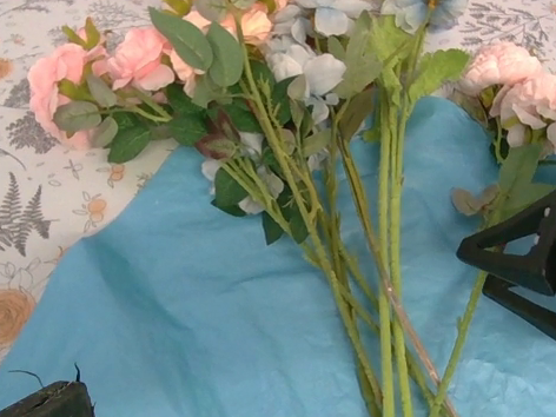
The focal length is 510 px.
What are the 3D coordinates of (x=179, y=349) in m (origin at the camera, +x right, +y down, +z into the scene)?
(-0.063, 0.092, 0.337)

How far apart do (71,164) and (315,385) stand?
0.844ft

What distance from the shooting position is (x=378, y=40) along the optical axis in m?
0.407

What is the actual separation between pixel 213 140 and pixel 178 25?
8.1 centimetres

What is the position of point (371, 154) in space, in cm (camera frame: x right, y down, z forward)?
(7.8, -4.4, 42.0)

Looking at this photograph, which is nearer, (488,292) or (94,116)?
(488,292)

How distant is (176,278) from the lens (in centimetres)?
36.3

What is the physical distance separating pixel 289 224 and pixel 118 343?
13.5 cm

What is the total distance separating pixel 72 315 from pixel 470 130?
13.49 inches

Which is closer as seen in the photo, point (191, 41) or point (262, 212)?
point (191, 41)

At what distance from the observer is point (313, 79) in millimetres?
375

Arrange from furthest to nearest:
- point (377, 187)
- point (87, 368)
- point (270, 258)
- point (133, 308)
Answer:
point (377, 187)
point (270, 258)
point (133, 308)
point (87, 368)

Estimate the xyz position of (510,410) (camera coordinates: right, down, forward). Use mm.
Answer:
(150, 130, 312)

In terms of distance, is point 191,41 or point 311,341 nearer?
point 311,341

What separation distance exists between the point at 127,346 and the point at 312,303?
0.406 feet

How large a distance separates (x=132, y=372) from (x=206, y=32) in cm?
23.4

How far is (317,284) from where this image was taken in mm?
359

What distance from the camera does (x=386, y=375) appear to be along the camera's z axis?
11.92 inches

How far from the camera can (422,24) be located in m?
0.436

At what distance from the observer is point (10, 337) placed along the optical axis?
0.342 m

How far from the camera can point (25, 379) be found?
320 millimetres

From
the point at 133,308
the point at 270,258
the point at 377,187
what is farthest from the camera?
the point at 377,187

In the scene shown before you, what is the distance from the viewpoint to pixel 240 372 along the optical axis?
328mm
